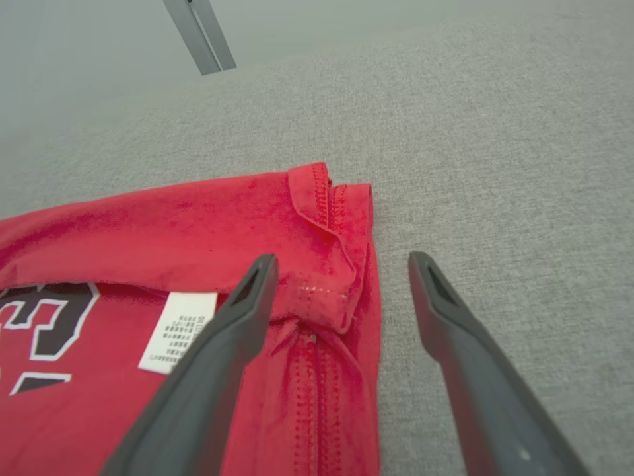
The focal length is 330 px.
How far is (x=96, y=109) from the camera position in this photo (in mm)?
361

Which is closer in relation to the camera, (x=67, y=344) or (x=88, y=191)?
(x=67, y=344)

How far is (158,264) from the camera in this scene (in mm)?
157

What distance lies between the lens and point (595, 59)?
20.6 cm

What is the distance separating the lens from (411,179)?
6.75 inches

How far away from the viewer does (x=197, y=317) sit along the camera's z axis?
13.7cm

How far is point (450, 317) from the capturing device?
8.0cm

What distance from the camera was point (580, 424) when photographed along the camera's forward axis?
3.81 inches

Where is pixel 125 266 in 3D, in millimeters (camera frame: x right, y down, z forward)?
(-93, 14, 161)

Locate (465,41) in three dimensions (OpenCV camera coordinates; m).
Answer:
(0.123, -0.162, 0.262)

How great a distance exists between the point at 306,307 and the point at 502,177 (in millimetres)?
117

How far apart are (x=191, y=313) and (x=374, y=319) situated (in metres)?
0.076

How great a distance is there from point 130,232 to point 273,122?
12.3cm

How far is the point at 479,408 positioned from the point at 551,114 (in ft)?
0.619

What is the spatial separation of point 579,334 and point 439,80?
0.188 metres

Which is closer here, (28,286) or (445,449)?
(445,449)

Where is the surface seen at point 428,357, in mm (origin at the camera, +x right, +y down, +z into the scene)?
(41, 45, 119)

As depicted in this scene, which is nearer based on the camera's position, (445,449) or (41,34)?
(445,449)

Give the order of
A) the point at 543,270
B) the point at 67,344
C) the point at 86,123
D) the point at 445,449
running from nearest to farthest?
1. the point at 445,449
2. the point at 543,270
3. the point at 67,344
4. the point at 86,123

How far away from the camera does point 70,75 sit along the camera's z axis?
675mm

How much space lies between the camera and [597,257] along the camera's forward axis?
4.87 inches

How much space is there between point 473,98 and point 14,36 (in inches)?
33.51

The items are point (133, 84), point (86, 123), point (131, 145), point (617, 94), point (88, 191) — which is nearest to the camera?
point (617, 94)
